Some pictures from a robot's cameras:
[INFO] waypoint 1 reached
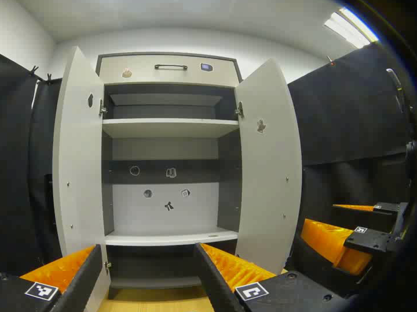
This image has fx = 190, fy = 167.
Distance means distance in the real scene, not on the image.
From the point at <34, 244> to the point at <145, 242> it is 31.1 inches.
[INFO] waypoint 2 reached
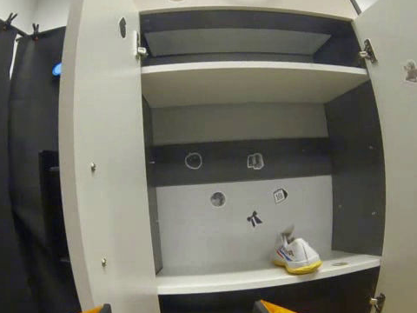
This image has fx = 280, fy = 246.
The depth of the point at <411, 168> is 14.7 inches.
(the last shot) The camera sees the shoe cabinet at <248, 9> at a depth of 18.6 inches.
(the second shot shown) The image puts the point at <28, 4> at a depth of 46.9 inches.
